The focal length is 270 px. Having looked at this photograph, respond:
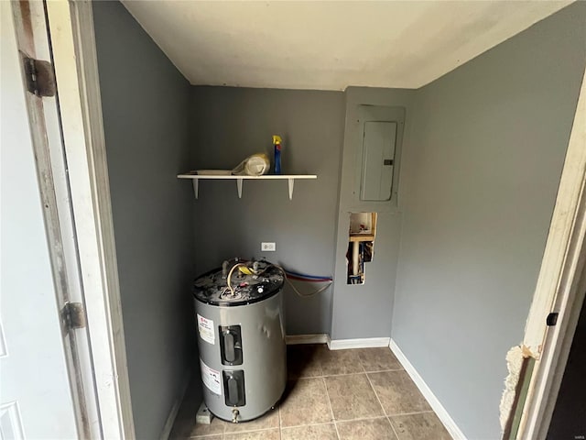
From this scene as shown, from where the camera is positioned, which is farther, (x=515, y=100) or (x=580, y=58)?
(x=515, y=100)

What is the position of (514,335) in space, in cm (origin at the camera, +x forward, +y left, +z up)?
(125, -103, -54)

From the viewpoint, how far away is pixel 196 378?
2.10 m

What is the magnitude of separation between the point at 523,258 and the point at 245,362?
156cm

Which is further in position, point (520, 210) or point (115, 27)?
point (520, 210)

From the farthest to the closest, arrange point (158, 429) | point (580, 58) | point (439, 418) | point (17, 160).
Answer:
point (439, 418)
point (158, 429)
point (580, 58)
point (17, 160)

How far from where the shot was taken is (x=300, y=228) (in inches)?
91.0

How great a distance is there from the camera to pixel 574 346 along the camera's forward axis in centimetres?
135

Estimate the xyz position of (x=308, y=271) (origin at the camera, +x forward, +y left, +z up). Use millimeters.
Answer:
(2377, -134, -457)

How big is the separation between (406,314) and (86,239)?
2.22 m

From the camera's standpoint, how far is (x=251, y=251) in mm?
2293

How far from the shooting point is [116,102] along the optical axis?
3.43 ft

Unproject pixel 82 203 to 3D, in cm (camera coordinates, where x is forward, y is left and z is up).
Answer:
(91, 71, 5)

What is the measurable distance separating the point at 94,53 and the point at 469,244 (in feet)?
6.27

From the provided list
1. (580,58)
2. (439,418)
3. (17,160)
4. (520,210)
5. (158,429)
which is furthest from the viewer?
(439,418)

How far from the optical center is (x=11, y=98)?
0.77 m

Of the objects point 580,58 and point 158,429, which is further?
point 158,429

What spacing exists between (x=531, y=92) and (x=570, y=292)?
84cm

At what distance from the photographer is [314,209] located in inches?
90.5

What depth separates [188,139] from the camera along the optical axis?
202cm

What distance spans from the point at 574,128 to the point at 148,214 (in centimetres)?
178

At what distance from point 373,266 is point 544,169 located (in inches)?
55.6

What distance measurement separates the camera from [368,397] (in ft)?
6.34
